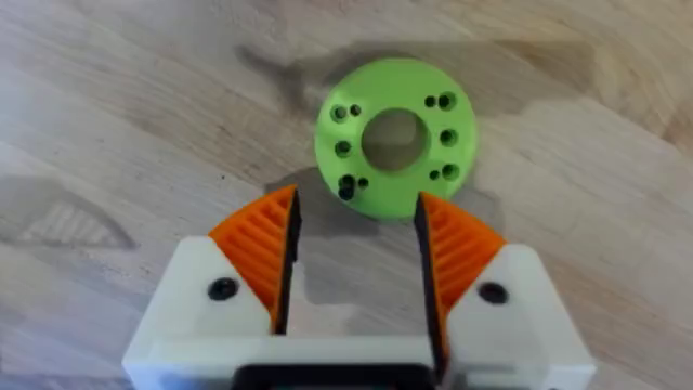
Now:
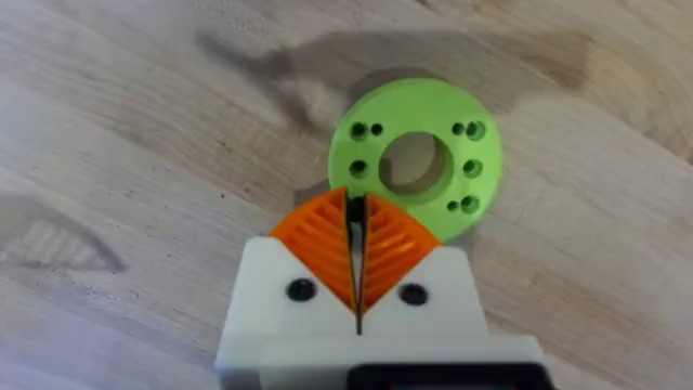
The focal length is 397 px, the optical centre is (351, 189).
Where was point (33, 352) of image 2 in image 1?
[53, 325]
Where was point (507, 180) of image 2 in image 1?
[487, 159]
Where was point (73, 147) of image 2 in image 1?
[88, 134]
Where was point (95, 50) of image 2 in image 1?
[108, 45]
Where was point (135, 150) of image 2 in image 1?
[144, 135]
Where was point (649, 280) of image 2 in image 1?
[629, 254]
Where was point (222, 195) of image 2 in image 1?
[223, 176]
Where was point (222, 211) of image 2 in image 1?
[223, 191]
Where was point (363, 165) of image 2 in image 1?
[347, 145]
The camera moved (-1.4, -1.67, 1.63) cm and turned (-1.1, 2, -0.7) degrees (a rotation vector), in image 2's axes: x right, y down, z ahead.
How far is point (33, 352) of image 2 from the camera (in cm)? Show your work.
Same point in image 1: (53, 325)
Lens distortion: small
With the camera's turn undone = (53, 325) rotated by (1.1, -2, 0.7) degrees = (31, 316)
Parallax in y = 316 − 352 = -36 px
Pixels from centre = 316 − 189 = 127 px
Depth = (focal length × move down − pixels from centre × move ahead) / parallax = (397 × (-1.67) − 127 × 1.63) / (-36) = (-662.99 − 207.01) / (-36) = -870 / (-36) = 24.2 cm
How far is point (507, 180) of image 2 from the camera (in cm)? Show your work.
Same point in image 1: (487, 159)
Lens distortion: small
With the camera's turn undone = (487, 159) rotated by (1.1, -2, 0.7) degrees = (472, 153)
Parallax in x = 472 − 507 = -35 px
Pixels from centre = 472 − 351 = 121 px
Depth = (focal length × move right − pixels from centre × move ahead) / parallax = (397 × (-1.4) − 121 × 1.63) / (-35) = (-555.8 − 197.23) / (-35) = -753.03 / (-35) = 21.5 cm
